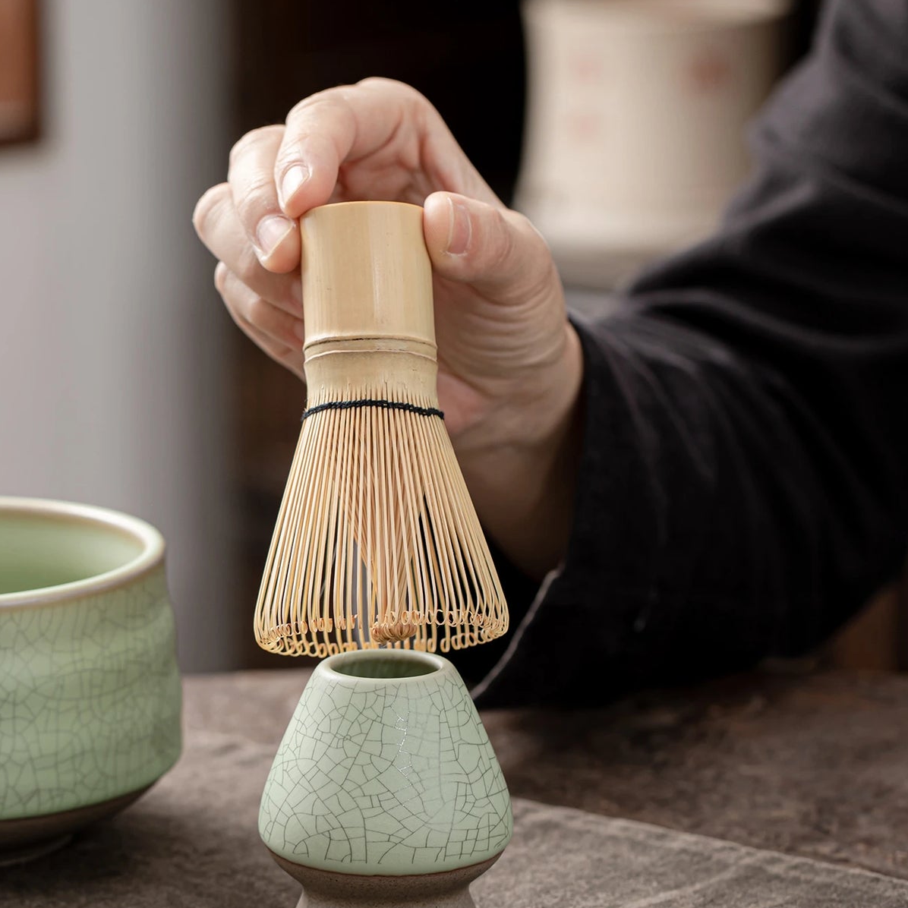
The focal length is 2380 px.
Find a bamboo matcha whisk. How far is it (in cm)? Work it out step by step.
Pixel: (373, 458)
Edge pixels: (364, 202), (380, 643)
Size in the image = sqrt((380 - 364)^2 + (643 - 202)^2) = 441 px
Physical size ≈ 10.6 cm
Depth = focal length * physical size / size in the image = 2380 * 10.6 / 441 = 57.2 cm
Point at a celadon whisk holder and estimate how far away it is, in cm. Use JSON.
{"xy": [385, 809], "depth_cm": 55.7}
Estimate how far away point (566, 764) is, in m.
0.708
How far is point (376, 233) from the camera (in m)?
0.567
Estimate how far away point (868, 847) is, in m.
0.644
